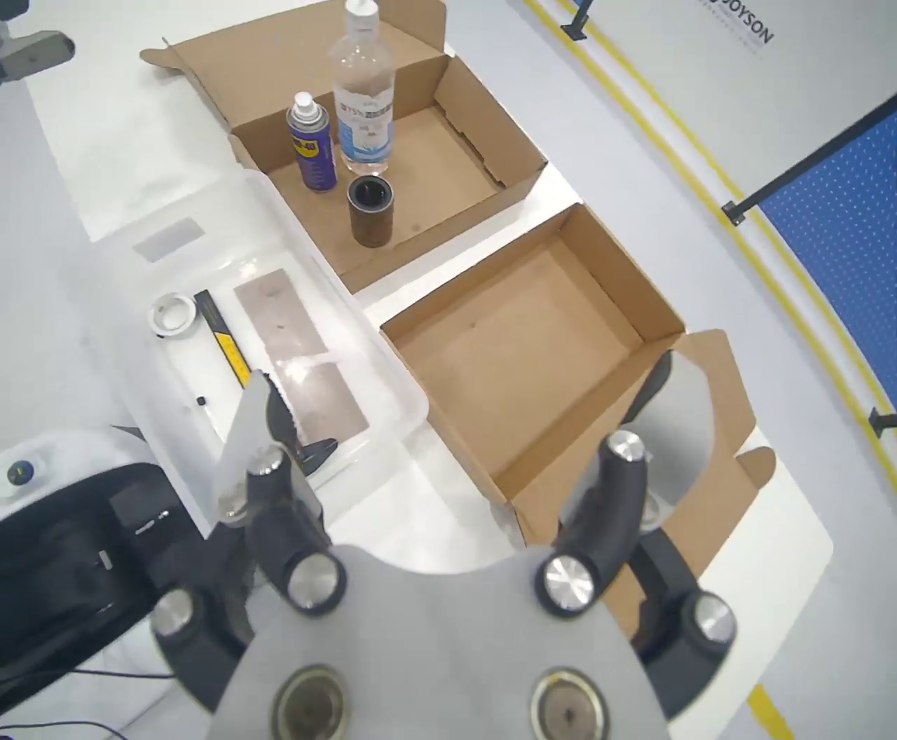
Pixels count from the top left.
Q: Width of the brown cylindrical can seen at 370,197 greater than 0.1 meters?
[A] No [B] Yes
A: [A] No
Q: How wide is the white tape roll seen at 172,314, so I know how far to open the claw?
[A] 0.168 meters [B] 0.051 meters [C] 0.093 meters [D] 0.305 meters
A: [B] 0.051 meters
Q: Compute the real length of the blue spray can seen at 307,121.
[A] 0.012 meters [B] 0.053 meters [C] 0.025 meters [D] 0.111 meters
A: [D] 0.111 meters
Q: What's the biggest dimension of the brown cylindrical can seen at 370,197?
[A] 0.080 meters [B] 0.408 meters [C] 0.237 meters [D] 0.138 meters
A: [A] 0.080 meters
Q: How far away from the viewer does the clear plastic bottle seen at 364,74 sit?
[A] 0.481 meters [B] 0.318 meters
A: [B] 0.318 meters
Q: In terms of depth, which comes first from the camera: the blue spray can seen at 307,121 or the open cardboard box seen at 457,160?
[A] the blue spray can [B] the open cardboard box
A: [A] the blue spray can
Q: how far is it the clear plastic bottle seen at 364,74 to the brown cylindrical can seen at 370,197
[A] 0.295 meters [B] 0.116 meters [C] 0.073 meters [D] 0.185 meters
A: [B] 0.116 meters
